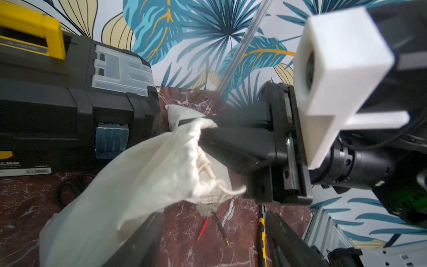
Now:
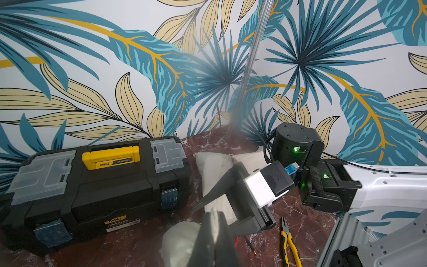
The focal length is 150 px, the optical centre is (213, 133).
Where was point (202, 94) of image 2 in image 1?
[193, 32]
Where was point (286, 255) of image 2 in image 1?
[264, 247]
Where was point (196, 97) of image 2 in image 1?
[185, 31]
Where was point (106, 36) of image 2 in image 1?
out of view
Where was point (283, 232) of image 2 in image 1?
[262, 219]
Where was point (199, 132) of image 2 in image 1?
[178, 86]
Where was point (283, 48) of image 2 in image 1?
[305, 4]
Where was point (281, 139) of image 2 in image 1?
moved
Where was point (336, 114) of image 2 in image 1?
hidden
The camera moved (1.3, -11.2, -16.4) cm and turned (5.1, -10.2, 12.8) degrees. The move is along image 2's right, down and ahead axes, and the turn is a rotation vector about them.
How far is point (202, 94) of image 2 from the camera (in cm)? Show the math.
In image 1: (193, 32)
Lens distortion: small, but non-square pixels can throw off triangulation
Estimated depth ≈ 78.6 cm
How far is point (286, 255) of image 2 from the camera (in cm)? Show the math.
In image 1: (264, 247)
Lens distortion: small, but non-square pixels can throw off triangulation
Estimated depth ≈ 48.3 cm
